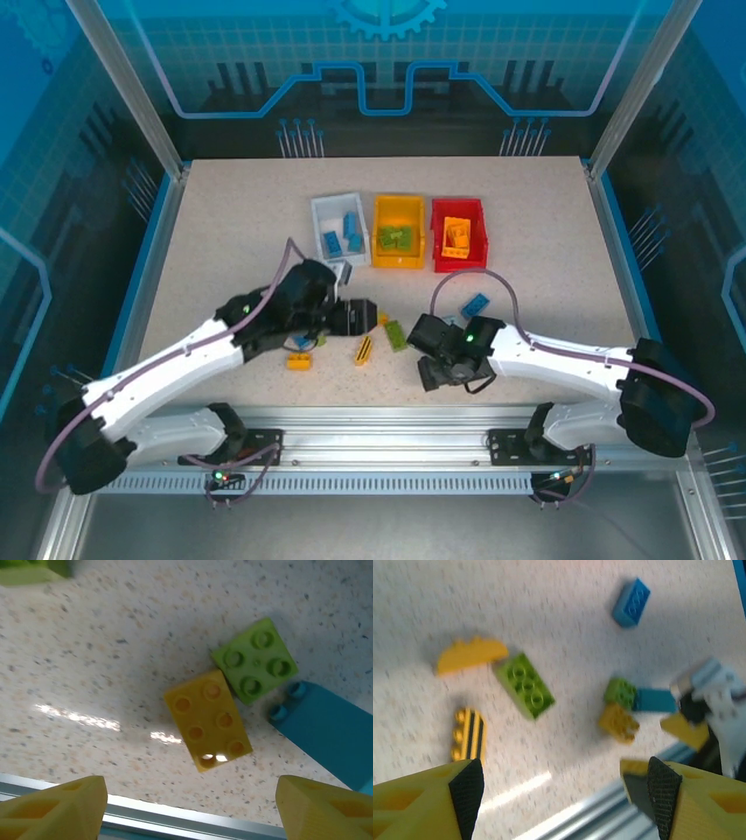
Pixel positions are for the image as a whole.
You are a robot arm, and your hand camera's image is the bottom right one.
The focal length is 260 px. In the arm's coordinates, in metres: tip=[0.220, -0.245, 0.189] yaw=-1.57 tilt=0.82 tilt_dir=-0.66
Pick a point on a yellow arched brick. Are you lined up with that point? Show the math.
Yellow arched brick: at (471, 655)
Going straight down, the gripper lands at: (468, 739)
Offset right in the image ≈ -0.001 m
Offset up in the image ≈ 0.071 m
Image right, in the arm's axes = (cos(yaw), sin(yaw)) = (cos(-1.57), sin(-1.57)) = (0.001, -1.000)
Image up, in the arm's axes = (-sin(yaw), cos(yaw)) = (1.000, 0.001)
Move = offset right × image right + offset up × image up = -0.001 × (0.001, -1.000) + 0.071 × (1.000, 0.001) = (0.071, 0.001) m
Target = tip + move = (0.220, -0.245) + (0.071, 0.001) = (0.291, -0.244) m
Length of the move = √(0.071² + 0.001²) = 0.071 m
Lined up (within 0.02 m)? 0.071 ≥ 0.02, so no
